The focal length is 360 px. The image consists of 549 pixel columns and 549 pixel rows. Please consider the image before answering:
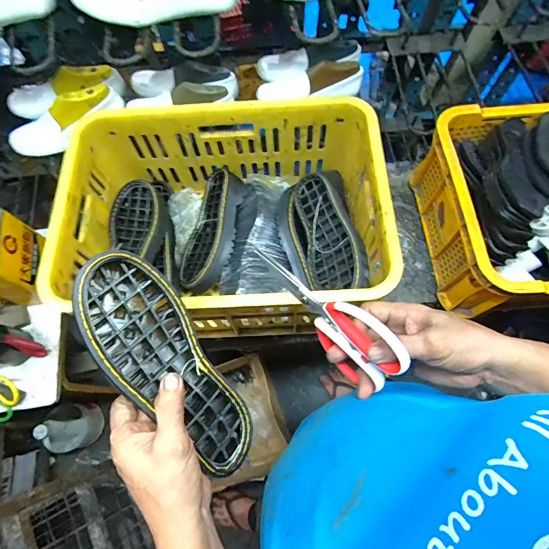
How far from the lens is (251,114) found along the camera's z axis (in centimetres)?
64.0

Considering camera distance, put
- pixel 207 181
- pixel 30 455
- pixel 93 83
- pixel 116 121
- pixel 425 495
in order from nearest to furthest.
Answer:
1. pixel 425 495
2. pixel 116 121
3. pixel 207 181
4. pixel 93 83
5. pixel 30 455

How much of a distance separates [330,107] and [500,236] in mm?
344

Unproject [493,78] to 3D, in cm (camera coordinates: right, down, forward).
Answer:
(68.7, -61.7, 114.1)

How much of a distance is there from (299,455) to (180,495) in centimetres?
13.0

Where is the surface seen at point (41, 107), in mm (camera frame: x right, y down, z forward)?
(-544, -389, 849)

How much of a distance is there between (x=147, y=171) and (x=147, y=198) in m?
0.11

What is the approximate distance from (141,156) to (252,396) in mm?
897

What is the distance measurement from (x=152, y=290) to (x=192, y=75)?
64.7 cm

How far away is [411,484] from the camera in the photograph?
261mm

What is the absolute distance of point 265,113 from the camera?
63.9 cm

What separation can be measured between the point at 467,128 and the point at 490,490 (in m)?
0.67

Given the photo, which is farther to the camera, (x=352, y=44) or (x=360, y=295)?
(x=352, y=44)

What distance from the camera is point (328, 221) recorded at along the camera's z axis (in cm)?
64.2

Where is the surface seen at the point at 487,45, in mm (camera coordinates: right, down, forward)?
(602, -646, 1026)

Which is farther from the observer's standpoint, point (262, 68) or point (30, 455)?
point (30, 455)

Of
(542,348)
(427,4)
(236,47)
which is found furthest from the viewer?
(236,47)

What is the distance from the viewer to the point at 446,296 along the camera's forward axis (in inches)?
27.09

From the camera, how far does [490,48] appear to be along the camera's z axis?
102.6 centimetres

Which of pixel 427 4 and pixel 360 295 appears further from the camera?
pixel 427 4

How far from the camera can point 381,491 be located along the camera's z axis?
279 millimetres

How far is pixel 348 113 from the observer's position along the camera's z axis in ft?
2.06

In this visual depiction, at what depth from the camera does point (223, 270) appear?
0.70m
